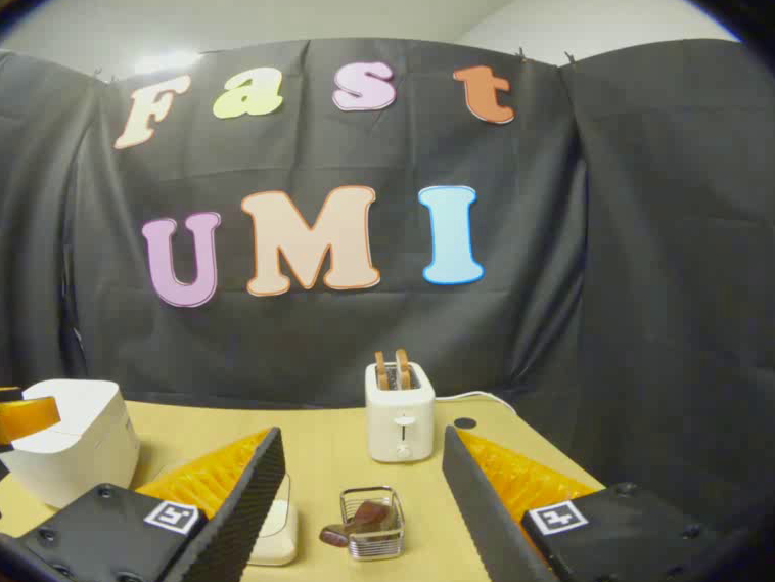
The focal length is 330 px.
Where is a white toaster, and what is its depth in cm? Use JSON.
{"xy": [401, 417], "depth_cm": 54.5}
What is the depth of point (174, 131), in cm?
80.0
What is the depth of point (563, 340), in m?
0.915
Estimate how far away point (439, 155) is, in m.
0.864
